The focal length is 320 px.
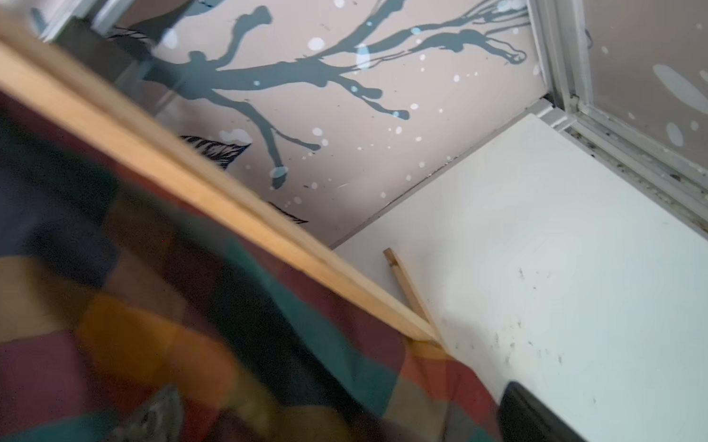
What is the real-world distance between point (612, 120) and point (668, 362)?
29.5cm

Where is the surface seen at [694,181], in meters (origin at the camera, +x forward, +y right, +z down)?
(0.348, 0.352, -0.039)

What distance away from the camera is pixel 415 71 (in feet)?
1.49

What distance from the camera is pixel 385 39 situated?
42.1 cm

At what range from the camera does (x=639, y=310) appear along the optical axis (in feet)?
0.96

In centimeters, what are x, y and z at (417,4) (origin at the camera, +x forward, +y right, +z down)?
(40.3, 8.0, -25.6)

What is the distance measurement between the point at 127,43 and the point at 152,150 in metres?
0.33

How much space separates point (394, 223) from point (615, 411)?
310 mm

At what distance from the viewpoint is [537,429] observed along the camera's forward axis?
0.08m

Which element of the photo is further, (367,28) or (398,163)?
(398,163)

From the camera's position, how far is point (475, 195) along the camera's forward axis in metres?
0.45

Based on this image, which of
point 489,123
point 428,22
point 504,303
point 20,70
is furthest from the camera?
point 489,123

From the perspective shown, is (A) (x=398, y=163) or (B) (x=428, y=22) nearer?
(B) (x=428, y=22)

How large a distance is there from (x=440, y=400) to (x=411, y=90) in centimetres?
37.3

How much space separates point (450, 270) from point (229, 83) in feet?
1.19

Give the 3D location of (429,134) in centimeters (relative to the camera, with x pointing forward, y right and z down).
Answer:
(51.0, 11.9, -12.9)

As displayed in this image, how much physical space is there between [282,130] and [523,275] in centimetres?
35.7

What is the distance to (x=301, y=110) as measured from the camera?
453 mm

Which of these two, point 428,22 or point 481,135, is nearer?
point 428,22

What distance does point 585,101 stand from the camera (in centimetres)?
46.3

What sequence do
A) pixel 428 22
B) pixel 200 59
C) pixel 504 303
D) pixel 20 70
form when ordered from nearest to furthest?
pixel 20 70
pixel 504 303
pixel 200 59
pixel 428 22

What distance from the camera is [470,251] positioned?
40.9 centimetres

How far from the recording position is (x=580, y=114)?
1.482ft
